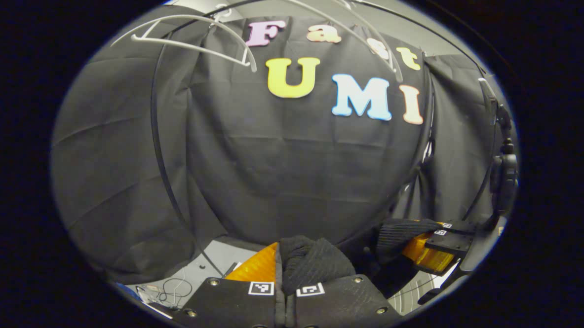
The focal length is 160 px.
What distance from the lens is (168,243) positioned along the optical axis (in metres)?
0.668

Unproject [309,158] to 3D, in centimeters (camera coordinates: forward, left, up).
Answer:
(85.1, -9.7, 3.6)

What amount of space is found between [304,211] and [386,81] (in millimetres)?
1045

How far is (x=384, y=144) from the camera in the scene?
79.2cm

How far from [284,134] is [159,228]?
39.62 inches

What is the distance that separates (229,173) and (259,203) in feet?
0.928

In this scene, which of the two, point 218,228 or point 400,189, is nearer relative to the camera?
point 400,189

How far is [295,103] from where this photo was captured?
2.633 feet

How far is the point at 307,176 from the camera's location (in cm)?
87.2

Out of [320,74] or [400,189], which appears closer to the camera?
[320,74]

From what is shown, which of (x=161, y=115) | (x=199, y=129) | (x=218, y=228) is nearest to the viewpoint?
(x=161, y=115)

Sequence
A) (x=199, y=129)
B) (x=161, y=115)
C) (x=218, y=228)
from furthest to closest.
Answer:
(x=218, y=228)
(x=199, y=129)
(x=161, y=115)

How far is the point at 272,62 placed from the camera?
2.474 ft

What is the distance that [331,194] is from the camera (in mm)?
880

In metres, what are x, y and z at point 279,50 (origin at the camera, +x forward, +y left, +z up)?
(0.736, 0.063, 0.807)

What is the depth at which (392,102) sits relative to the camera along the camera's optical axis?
735 mm

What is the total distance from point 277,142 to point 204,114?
0.515 metres

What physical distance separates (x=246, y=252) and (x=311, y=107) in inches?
48.14

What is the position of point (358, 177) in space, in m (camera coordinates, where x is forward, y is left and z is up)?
(0.846, -0.383, -0.089)

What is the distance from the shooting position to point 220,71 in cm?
75.9

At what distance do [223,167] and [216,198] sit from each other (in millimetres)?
266

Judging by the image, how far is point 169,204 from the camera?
71.6 centimetres

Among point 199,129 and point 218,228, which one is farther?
point 218,228
